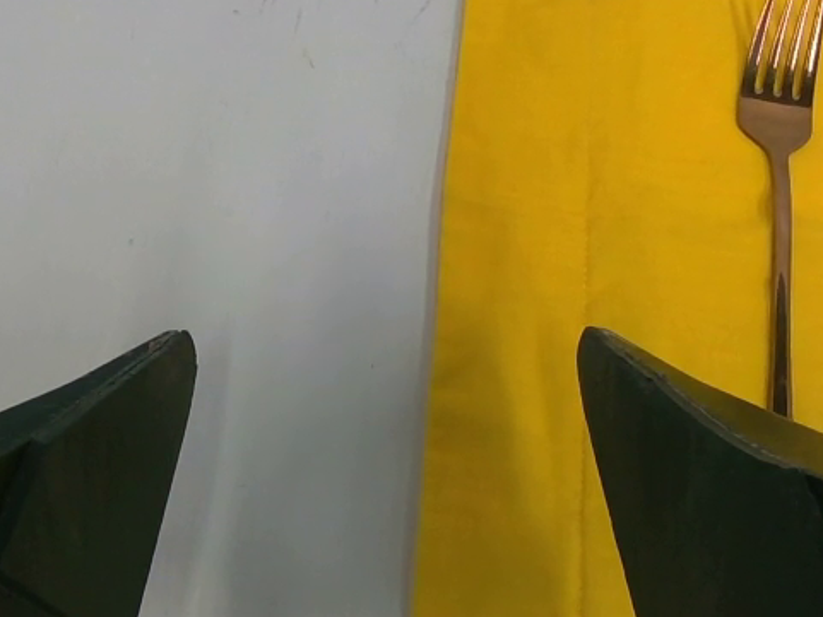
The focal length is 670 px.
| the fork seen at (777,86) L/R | right |
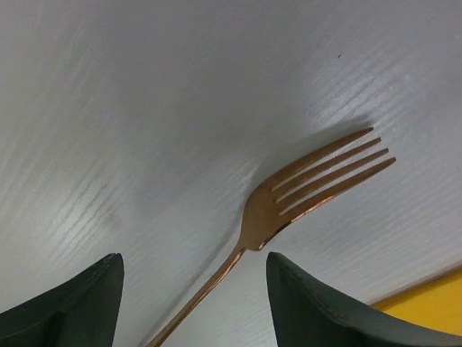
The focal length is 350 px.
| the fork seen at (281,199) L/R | right |
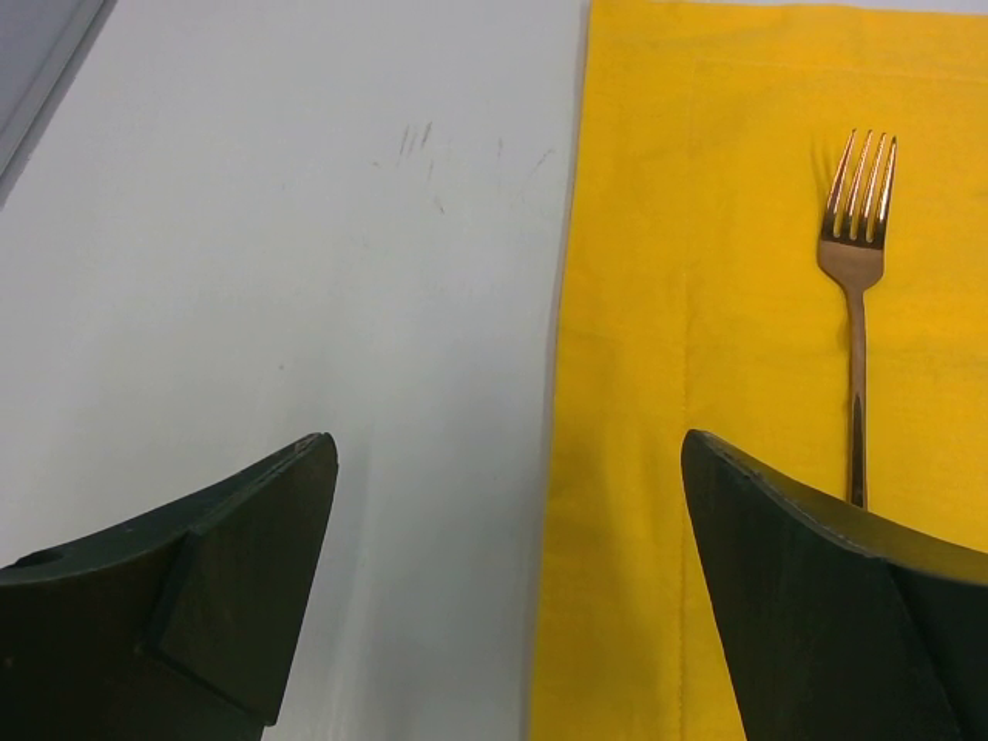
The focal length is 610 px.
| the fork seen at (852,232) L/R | right |
